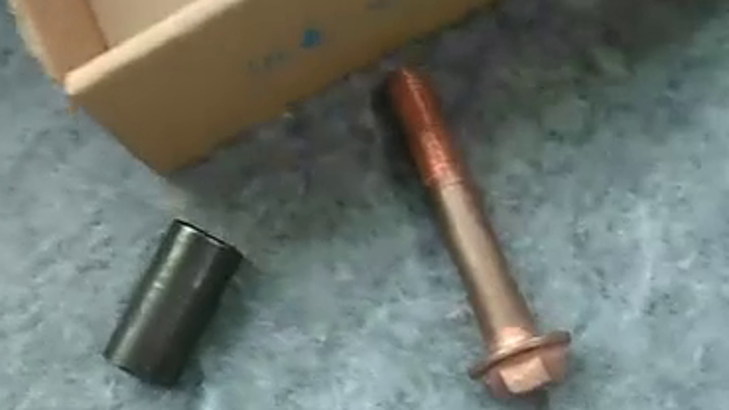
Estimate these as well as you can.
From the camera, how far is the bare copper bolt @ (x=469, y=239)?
18.0 centimetres
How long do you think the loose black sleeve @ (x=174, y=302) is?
3.4 centimetres
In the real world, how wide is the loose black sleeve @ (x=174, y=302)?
1.8 centimetres
